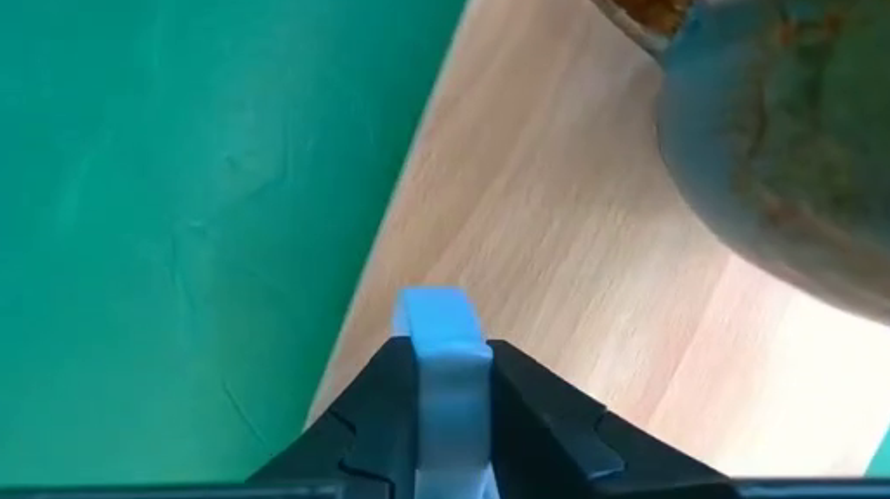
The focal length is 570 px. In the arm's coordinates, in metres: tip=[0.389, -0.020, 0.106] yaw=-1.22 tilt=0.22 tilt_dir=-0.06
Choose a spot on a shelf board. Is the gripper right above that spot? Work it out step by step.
Shelf board: at (585, 305)
Spot straight below the gripper: (465, 364)
Error right in the picture ≈ 0.052 m
Error up in the picture ≈ -0.004 m
Picture right, in the arm's axes = (cos(yaw), sin(yaw)) = (cos(-1.22), sin(-1.22)) = (0.344, -0.939)
Picture up, in the arm's axes = (-sin(yaw), cos(yaw)) = (0.939, 0.344)
Move = error right · picture right + error up · picture up = 0.052 · (0.344, -0.939) + (-0.004) · (0.939, 0.344) = (0.014, -0.050) m
Goal = tip + move = (0.389, -0.020) + (0.014, -0.050) = (0.403, -0.070) m
Distance to move = √(0.014² + (-0.050)²) = 0.052 m
Lined up (within 0.02 m)? 0.052 ≥ 0.02, so no
